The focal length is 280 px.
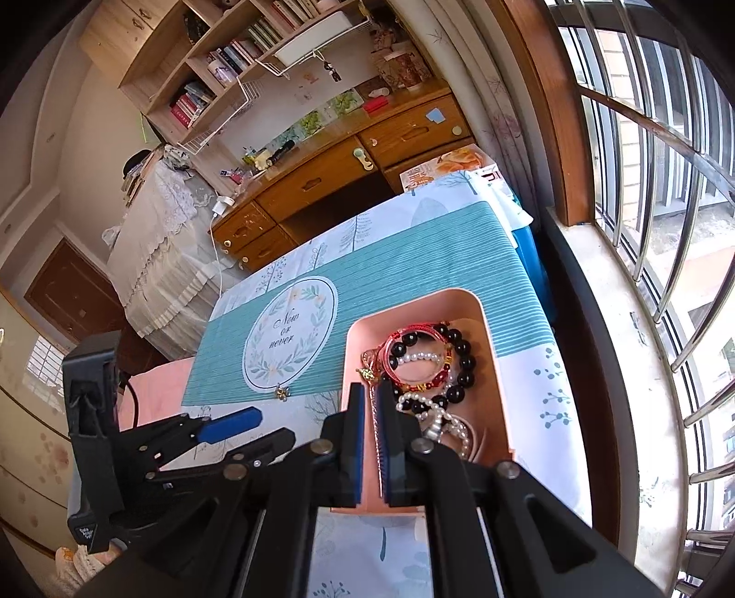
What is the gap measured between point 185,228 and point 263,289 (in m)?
1.035

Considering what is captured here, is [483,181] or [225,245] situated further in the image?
[225,245]

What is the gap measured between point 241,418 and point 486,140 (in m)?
0.945

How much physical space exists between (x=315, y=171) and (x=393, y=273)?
740mm

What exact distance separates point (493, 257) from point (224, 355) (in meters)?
0.486

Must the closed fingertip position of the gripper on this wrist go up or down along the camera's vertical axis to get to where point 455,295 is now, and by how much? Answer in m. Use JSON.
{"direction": "up", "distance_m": 0.055}

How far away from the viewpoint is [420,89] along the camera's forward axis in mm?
722

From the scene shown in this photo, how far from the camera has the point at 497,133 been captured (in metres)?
0.675

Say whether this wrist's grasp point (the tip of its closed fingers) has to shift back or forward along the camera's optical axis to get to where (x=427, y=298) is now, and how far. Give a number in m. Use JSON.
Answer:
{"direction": "forward", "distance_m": 0.114}

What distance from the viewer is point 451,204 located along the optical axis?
1.228 ft

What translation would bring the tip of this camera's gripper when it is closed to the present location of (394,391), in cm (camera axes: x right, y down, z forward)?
(2.2, 2.8, 10.9)

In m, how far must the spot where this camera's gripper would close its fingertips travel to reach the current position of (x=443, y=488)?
0.072

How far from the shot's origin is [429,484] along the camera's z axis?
0.209 ft

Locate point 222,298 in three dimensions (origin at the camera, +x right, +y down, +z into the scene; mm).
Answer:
(-388, -49, 672)

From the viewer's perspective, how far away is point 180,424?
178 millimetres

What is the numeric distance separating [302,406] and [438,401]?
0.562 feet

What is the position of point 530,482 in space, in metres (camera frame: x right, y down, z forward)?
(0.043, 0.044, 0.056)

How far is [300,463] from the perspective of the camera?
0.231 feet

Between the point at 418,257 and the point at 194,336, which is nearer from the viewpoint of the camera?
the point at 418,257

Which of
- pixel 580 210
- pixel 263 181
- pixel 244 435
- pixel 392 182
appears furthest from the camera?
pixel 263 181

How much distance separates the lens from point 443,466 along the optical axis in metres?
0.067

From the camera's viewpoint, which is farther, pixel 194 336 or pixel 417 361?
pixel 194 336

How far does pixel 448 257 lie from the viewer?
321 mm

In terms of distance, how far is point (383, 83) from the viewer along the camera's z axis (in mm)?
970

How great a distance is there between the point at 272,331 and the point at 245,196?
87.2 centimetres

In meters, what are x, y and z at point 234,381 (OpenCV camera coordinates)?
(-0.225, 0.107, 0.423)

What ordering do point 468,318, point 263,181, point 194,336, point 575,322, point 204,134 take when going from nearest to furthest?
point 468,318, point 575,322, point 263,181, point 204,134, point 194,336
